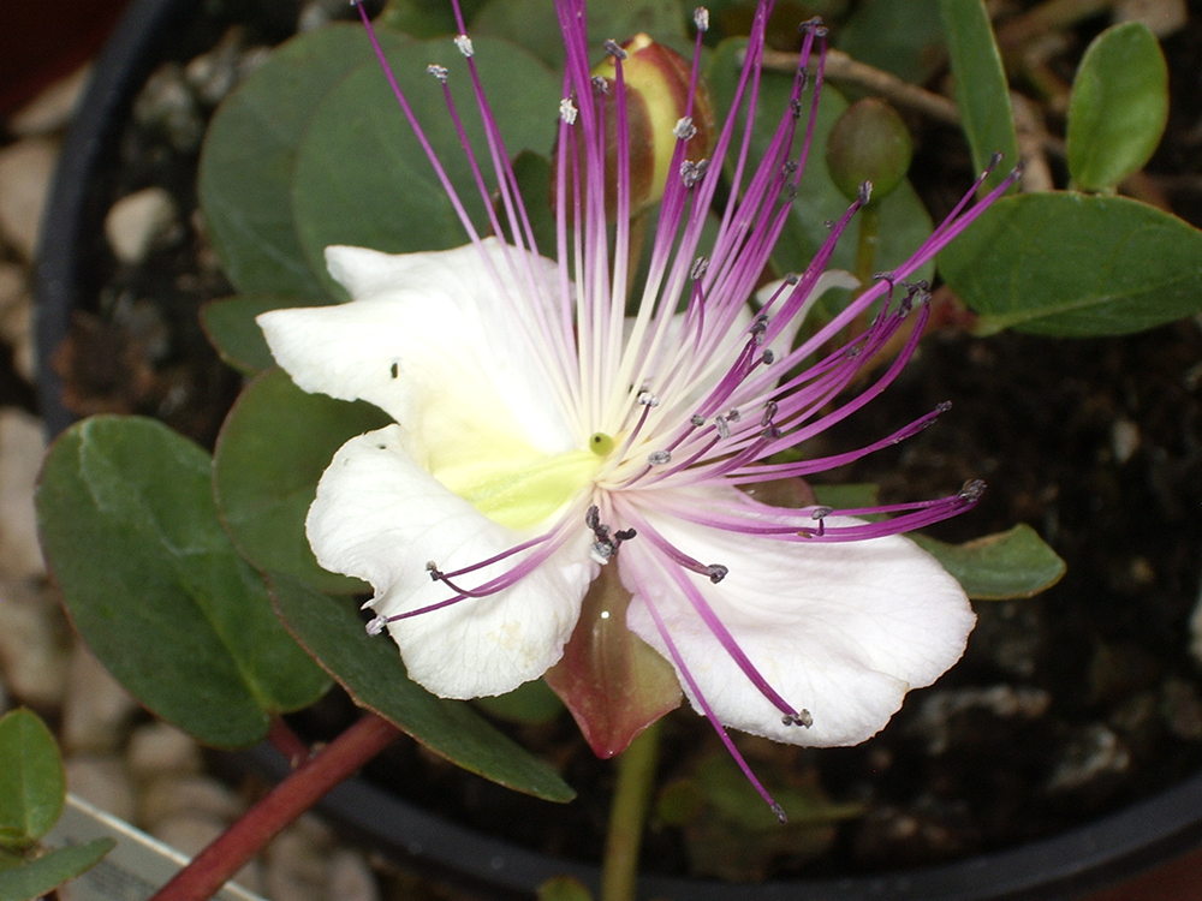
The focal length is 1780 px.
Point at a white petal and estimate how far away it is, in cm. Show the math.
Pixel: (802, 624)
Endpoints: (626, 585), (960, 652)
Span in the image = sqrt((960 - 626)^2 + (652 - 585)^2) = 341 px
Physical span ≈ 2.7 cm
Depth = focal length * physical span / span in the image = 1780 * 2.7 / 341 = 14.1 cm
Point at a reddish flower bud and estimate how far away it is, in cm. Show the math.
Pixel: (650, 120)
Endpoints: (641, 212), (658, 43)
Span in the image = sqrt((658 - 641)^2 + (212 - 43)^2) = 170 px
Physical span ≈ 1.4 cm
Depth = focal length * physical span / span in the image = 1780 * 1.4 / 170 = 14.7 cm
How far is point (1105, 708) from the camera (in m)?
0.21
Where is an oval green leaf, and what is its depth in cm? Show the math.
Pixel: (165, 583)
Endpoints: (69, 429), (261, 737)
Span in the image = sqrt((261 - 69)^2 + (737 - 429)^2) = 363 px
Physical span ≈ 3.3 cm
Depth = focal length * physical span / span in the image = 1780 * 3.3 / 363 = 16.2 cm
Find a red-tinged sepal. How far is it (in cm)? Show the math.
Pixel: (611, 672)
Endpoints: (601, 568), (623, 749)
Span in the image = sqrt((623 - 601)^2 + (749 - 568)^2) = 182 px
Physical span ≈ 1.4 cm
Depth = focal length * physical span / span in the image = 1780 * 1.4 / 182 = 13.7 cm
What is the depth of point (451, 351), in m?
0.15
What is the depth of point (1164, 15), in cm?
23.2
